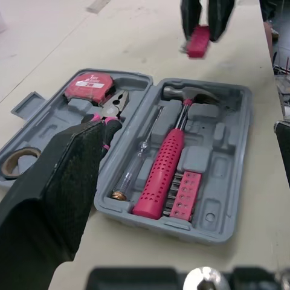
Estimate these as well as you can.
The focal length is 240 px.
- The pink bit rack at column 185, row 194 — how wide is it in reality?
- 1.6 cm
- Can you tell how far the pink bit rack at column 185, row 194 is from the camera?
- 20.3 cm
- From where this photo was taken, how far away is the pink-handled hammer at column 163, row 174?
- 21.3 cm
